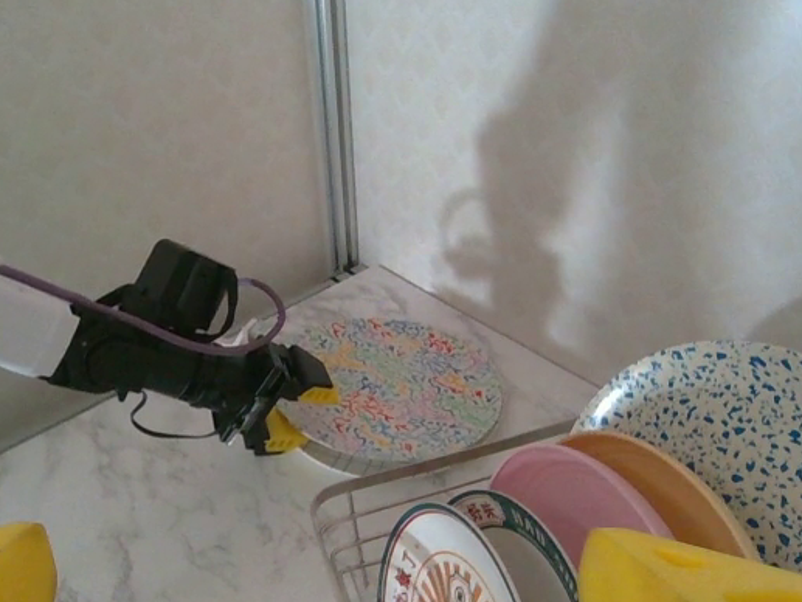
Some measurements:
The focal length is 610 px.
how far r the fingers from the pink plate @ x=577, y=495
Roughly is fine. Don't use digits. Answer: Thirty-one centimetres.
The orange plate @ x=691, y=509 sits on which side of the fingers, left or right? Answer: Right.
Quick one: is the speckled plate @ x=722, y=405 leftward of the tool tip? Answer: No.
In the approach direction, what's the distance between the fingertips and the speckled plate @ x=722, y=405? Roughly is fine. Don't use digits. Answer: Twenty-six centimetres.
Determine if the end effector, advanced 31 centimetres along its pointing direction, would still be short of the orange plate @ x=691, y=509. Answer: No.
